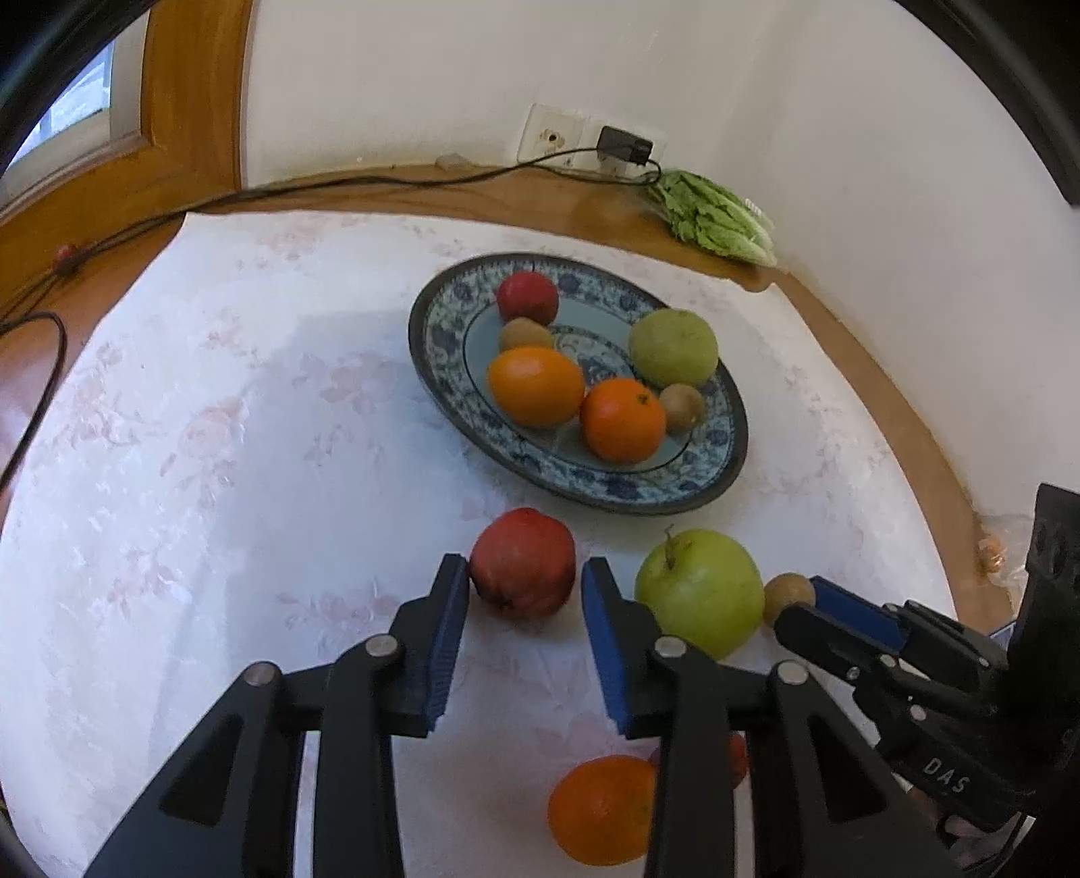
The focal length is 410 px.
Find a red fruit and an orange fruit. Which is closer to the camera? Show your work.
Red fruit: pixel (523, 562), depth ~ 11.0 cm
Orange fruit: pixel (624, 422), depth ~ 15.2 cm
Compare the depths: 11.0 < 15.2
Closer to the camera: red fruit
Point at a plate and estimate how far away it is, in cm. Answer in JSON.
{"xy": [455, 324], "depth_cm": 19.0}
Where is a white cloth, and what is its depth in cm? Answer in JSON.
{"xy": [245, 477], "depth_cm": 12.7}
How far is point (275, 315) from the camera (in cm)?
17.5
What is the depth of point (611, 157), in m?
0.480
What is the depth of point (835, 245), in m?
0.468
